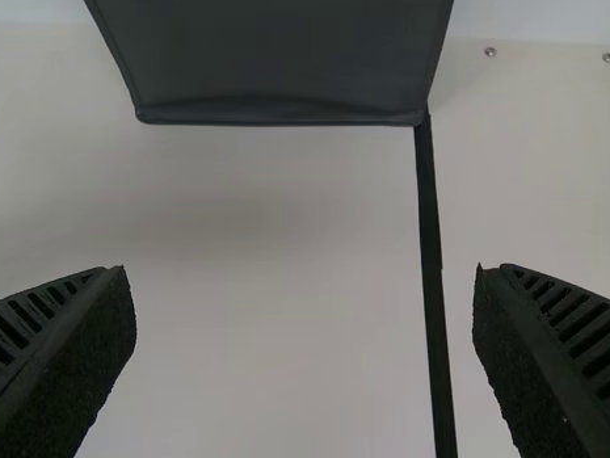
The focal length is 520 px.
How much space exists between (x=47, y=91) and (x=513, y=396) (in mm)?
593

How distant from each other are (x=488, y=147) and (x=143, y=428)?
41.6cm

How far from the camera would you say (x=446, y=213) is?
492 millimetres

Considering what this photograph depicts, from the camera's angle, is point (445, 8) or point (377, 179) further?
point (377, 179)

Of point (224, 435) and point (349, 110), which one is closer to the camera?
point (224, 435)

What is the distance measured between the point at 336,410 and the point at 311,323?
7.5cm

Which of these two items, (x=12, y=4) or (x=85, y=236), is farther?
(x=12, y=4)

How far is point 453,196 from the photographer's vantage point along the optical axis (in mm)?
500

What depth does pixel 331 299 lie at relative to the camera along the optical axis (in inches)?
17.86

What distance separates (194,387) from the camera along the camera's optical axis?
42.1cm

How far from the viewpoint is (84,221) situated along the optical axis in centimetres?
49.3

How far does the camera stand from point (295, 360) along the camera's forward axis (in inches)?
16.92

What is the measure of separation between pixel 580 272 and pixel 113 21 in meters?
0.46

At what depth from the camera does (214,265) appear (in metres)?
0.47

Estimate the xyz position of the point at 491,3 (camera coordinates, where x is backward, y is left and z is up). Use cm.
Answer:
(-55.4, -20.3, 24.6)

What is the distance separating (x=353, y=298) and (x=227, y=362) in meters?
0.12

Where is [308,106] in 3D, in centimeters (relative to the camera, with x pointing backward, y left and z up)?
(-51.7, -0.5, 12.1)

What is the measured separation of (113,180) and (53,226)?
0.226 feet

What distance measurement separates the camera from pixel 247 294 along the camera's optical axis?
0.46m

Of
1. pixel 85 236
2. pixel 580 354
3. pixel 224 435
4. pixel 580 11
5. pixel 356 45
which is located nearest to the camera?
pixel 580 354

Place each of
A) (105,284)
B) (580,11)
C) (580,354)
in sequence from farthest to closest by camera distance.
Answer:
(580,11), (105,284), (580,354)

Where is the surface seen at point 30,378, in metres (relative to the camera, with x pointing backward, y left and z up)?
(-0.080, 0.041, -0.023)

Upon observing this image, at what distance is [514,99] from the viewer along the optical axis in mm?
556
